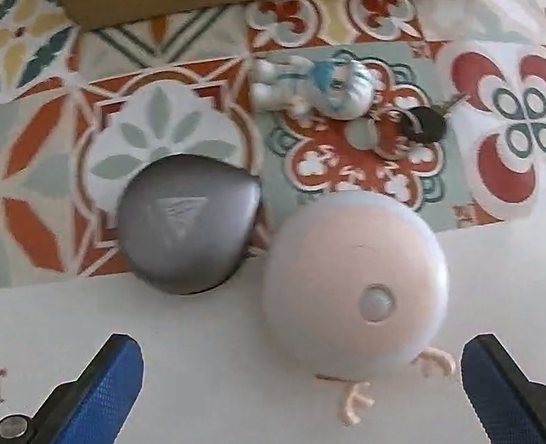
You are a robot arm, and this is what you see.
distance camera to pixel 467,71 ... 20 cm
depth at pixel 450,186 ... 18 cm
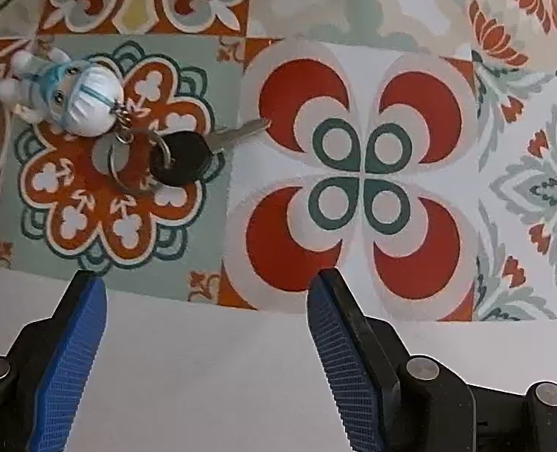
distance camera to pixel 297,308 ... 16 cm
depth at pixel 125,102 ... 16 cm
